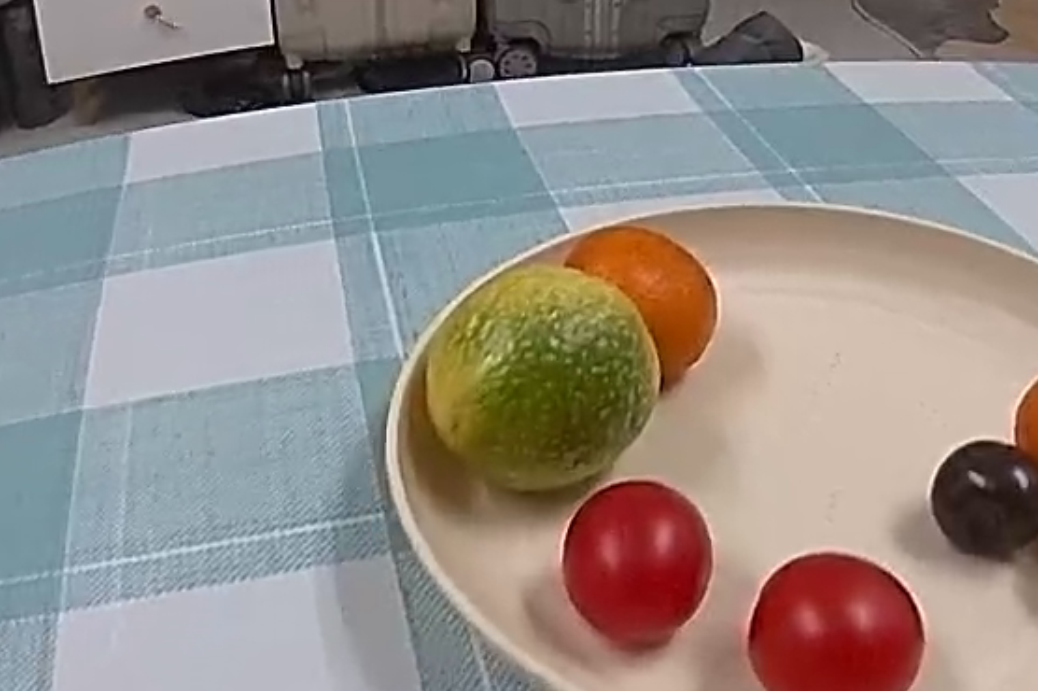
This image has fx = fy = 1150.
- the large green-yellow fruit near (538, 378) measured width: 6 centimeters
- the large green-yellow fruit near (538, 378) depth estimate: 27 centimeters
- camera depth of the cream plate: 36 centimeters
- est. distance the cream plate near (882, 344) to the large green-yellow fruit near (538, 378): 14 centimeters
